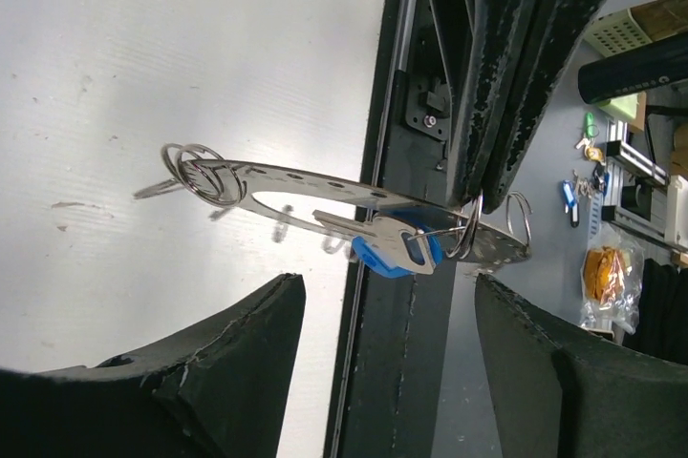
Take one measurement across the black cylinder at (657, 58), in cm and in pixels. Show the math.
Actual span ~ 6.6 cm
Edge pixels: (653, 43), (665, 84)
Span in the image = sqrt((665 - 653)**2 + (84 - 43)**2) = 43 px
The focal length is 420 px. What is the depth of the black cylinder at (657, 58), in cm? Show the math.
Distance = focal length * actual span / span in the image = 420 * 6.6 / 43 = 64.5 cm
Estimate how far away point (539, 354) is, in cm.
8.4
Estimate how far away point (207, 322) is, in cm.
9.7
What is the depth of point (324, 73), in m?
0.408
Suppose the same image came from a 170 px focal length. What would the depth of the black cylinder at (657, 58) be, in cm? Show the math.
Distance = focal length * actual span / span in the image = 170 * 6.6 / 43 = 26.1 cm
